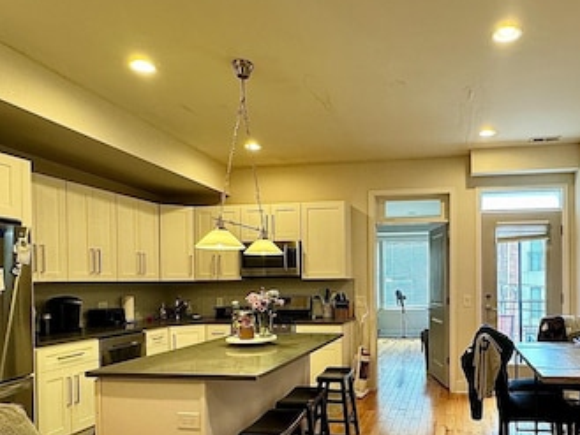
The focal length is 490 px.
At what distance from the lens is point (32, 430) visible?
6.25 feet

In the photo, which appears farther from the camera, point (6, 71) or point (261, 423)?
point (6, 71)

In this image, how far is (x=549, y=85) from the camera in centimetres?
362

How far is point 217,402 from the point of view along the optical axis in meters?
2.63

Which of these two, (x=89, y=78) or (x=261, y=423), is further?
(x=89, y=78)

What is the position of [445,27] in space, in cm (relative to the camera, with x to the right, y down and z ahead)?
(92, -109, 291)

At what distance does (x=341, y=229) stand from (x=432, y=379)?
97.3 inches

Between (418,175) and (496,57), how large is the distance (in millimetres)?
2671

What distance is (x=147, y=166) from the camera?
5129 mm

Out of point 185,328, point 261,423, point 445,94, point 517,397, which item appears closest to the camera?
point 261,423

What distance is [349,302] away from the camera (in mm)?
5864

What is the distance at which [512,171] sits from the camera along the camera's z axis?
5298mm

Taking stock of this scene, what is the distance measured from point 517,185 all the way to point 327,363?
3.06 metres

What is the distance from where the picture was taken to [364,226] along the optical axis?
5980 mm

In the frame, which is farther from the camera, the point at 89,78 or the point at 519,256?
the point at 519,256

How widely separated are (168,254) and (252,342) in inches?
112

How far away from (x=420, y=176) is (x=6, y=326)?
4271mm

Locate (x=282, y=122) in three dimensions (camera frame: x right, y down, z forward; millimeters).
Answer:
(-15, -842, 4772)

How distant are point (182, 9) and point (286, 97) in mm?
1306

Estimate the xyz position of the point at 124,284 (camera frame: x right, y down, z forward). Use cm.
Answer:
(-180, 80, 595)

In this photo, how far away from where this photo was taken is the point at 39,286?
4943mm

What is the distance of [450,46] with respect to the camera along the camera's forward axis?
3.14 metres

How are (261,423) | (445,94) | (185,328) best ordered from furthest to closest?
(185,328) → (445,94) → (261,423)
